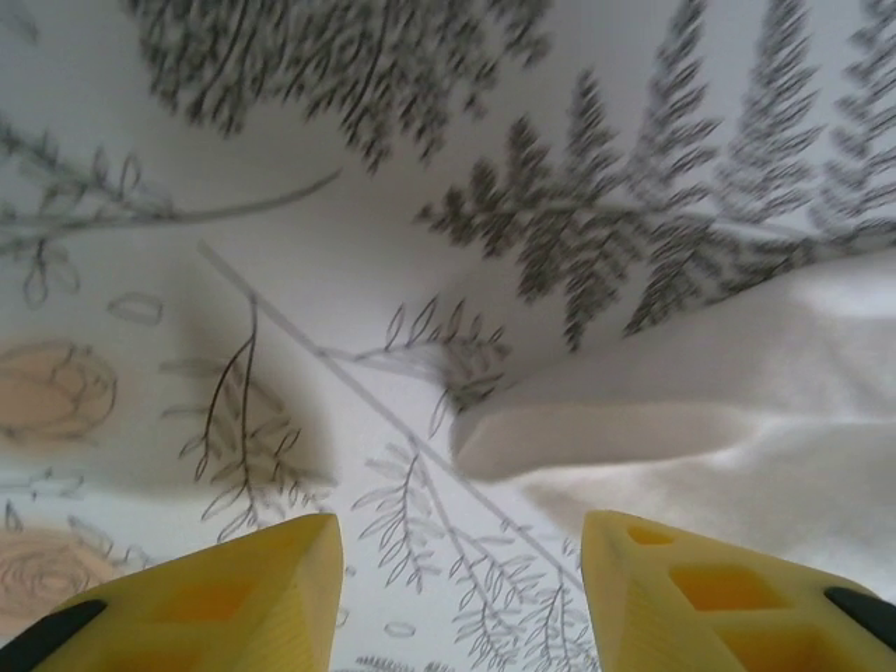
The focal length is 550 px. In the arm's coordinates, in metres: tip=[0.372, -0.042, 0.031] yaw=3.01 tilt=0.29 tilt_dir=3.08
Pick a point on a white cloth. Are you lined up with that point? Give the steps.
White cloth: pixel (735, 423)
Spot straight below the gripper: (438, 476)
Gap right in the picture ≈ 0.068 m
Gap up in the picture ≈ 0.001 m
Picture right, in the arm's axes = (cos(yaw), sin(yaw)) = (cos(3.01), sin(3.01)) = (-0.991, 0.131)
Picture up, in the arm's axes = (-sin(yaw), cos(yaw)) = (-0.131, -0.991)
Move = gap right × picture right + gap up × picture up = 0.068 × (-0.991, 0.131) + 0.001 × (-0.131, -0.991) = (-0.068, 0.008) m
Target = tip + move = (0.372, -0.042) + (-0.068, 0.008) = (0.304, -0.034) m
Distance to move = √((-0.068)² + 0.008²) = 0.068 m
Lined up (within 0.02 m)? 0.068 ≥ 0.02, so no
